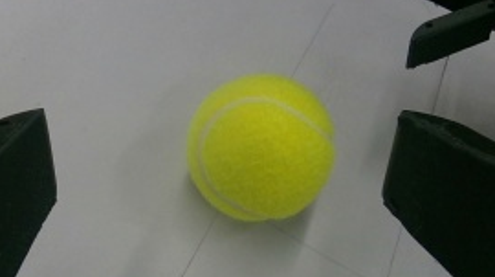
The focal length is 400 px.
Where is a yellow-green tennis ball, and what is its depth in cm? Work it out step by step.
Location: (261, 149)
Edges: (187, 153), (331, 142)
Size in pixels = √((331 − 187)² + (153 − 142)²) = 144 px
Physical size ≈ 6.1 cm
Depth = focal length × physical size ÷ size in pixels = 400 × 6.1 ÷ 144 = 16.9 cm
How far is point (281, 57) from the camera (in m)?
0.266
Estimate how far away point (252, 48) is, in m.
0.265
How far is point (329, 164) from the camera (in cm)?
17.1
